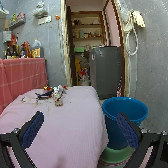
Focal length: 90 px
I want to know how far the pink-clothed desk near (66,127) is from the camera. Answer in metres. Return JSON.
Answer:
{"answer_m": 0.209}
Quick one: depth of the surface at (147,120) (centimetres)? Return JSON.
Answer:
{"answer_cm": 69.0}
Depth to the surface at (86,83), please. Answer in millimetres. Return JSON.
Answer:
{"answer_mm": 1894}
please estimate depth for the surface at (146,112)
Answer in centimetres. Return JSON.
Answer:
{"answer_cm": 35.4}
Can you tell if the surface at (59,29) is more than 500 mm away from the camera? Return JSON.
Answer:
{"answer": true}
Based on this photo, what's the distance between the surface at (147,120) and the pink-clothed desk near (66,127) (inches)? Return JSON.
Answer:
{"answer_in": 36.2}
